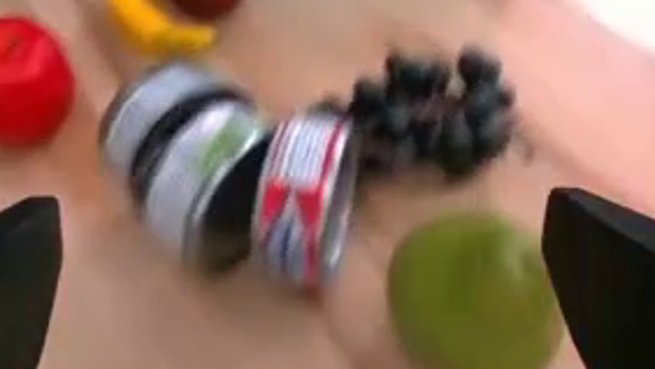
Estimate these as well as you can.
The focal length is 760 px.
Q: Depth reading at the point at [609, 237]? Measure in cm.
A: 9.5 cm
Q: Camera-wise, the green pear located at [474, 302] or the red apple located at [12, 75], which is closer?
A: The green pear
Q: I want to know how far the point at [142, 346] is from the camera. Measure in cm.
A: 39.1 cm
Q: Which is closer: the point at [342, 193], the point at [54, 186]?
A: The point at [342, 193]
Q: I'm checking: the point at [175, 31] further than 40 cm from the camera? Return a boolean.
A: True
